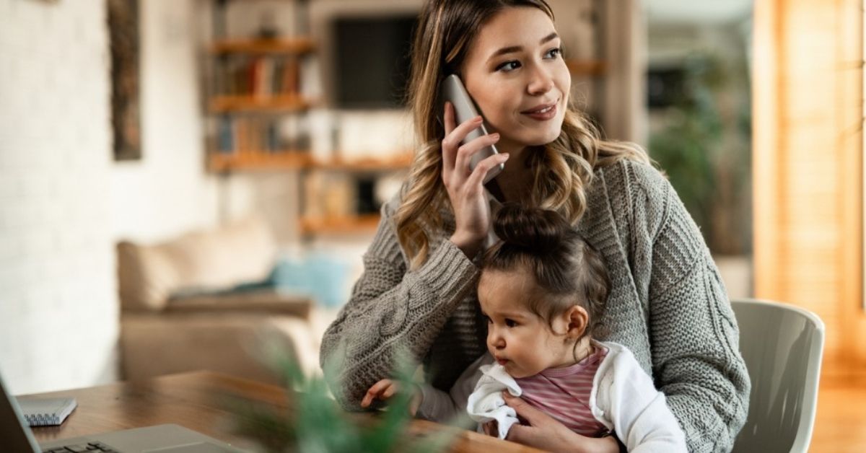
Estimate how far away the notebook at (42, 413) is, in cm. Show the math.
Opposite edges: (17, 404), (77, 405)
True span ≈ 8.1 cm
Span in pixels = √((77 − 17)² + (405 − 404)²) = 60 px
Focal length ≈ 960 px
Distance = focal length × true span ÷ span in pixels = 960 × 8.1 ÷ 60 = 129.6 cm
